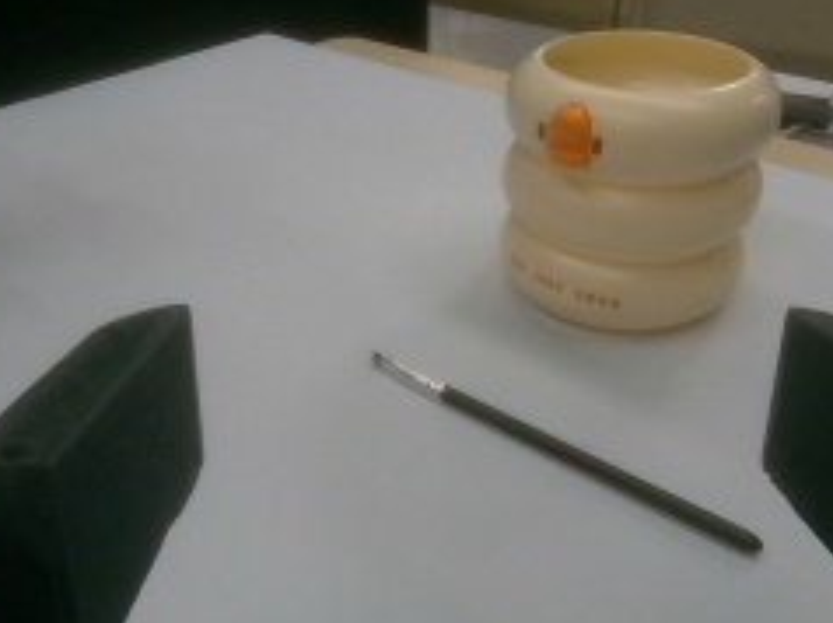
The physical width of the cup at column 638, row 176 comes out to 9.6 cm.
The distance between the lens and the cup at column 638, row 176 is 26.8 cm.
